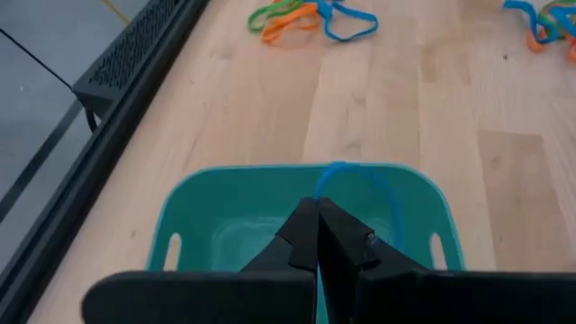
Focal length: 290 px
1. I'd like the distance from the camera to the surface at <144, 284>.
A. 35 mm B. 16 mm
A.
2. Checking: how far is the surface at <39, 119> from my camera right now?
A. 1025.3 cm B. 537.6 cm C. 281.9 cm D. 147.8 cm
D.
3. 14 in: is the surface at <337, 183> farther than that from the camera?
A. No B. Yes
A.
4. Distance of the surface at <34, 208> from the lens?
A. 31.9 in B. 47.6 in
B.
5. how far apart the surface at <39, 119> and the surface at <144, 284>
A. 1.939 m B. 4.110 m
A.
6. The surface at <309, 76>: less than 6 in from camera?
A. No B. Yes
A.
